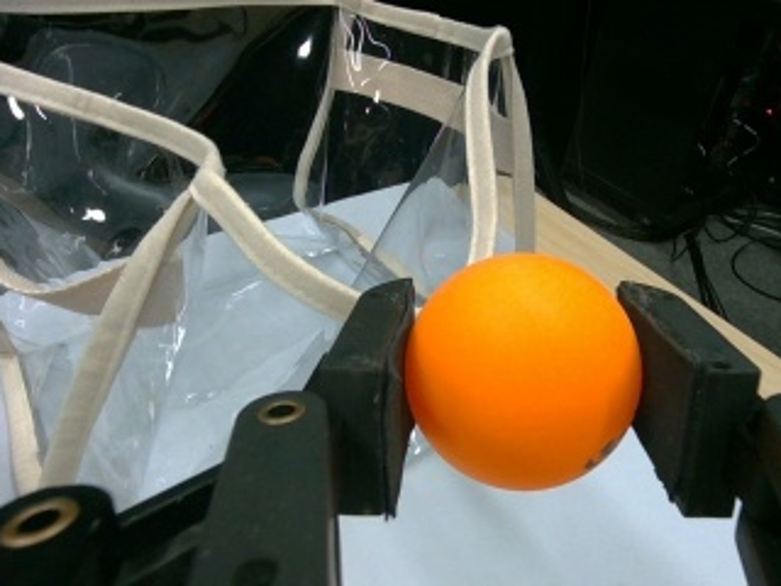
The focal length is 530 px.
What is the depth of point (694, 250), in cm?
155.8
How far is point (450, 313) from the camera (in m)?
0.09
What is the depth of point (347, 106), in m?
0.36
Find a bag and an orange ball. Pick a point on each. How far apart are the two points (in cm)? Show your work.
Bag: at (237, 159), depth: about 34.4 cm
Orange ball: at (521, 352), depth: about 8.1 cm
Offset across the image: about 18.7 cm
Depth offset = 34.4 - 8.1 = 26.3 cm
Straight-line distance = sqrt(offset across the image^2 + depth offset^2) = sqrt(18.7^2 + 26.3^2) = 32.3 cm
